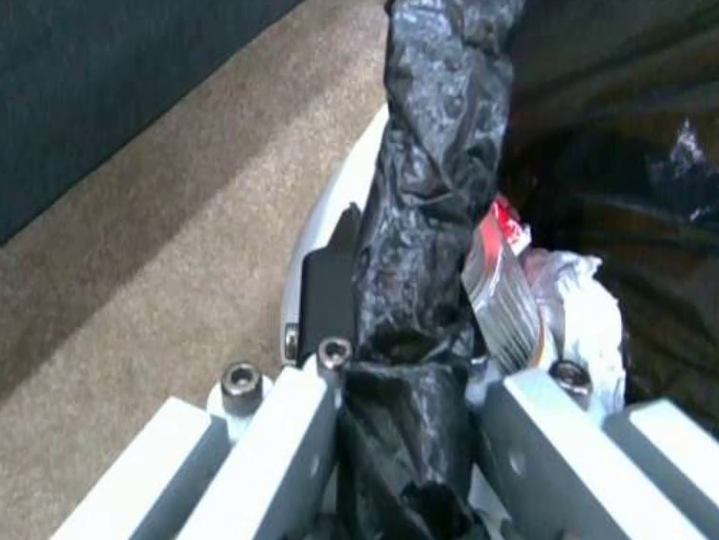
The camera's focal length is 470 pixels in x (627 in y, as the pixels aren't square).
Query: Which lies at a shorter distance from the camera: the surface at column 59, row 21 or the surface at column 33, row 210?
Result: surface at column 59, row 21
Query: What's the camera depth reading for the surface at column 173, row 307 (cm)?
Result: 44.4
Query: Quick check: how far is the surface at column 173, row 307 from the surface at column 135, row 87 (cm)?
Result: 22.7
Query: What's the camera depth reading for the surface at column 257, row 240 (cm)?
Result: 49.7
